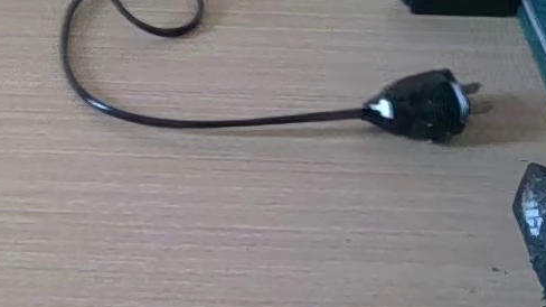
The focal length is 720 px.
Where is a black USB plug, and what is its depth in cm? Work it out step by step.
Position in the image: (419, 109)
Edges: (385, 89), (468, 117)
Size in pixels = sqrt((468 - 385)^2 + (117 - 89)^2) = 88 px
True size: about 4.2 cm
Depth = focal length * true size / size in pixels = 720 * 4.2 / 88 = 34.4 cm
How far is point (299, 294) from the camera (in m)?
0.294
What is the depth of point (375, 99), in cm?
33.7
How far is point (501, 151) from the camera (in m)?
0.350
